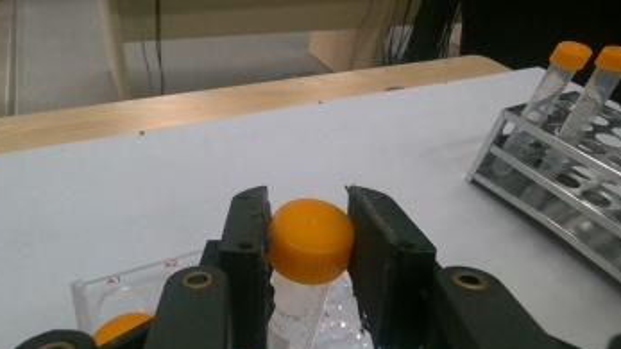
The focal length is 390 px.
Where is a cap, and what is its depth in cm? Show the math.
Location: (569, 56)
Opposite edges: (557, 48), (586, 62)
Size in the image = sqrt((586 - 557)**2 + (62 - 48)**2) = 32 px
Real size ~ 2.0 cm
Distance = focal length * real size / size in the image = 390 * 2.0 / 32 = 24.4 cm
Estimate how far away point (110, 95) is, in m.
1.807
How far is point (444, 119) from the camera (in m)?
0.441
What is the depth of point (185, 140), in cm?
36.3
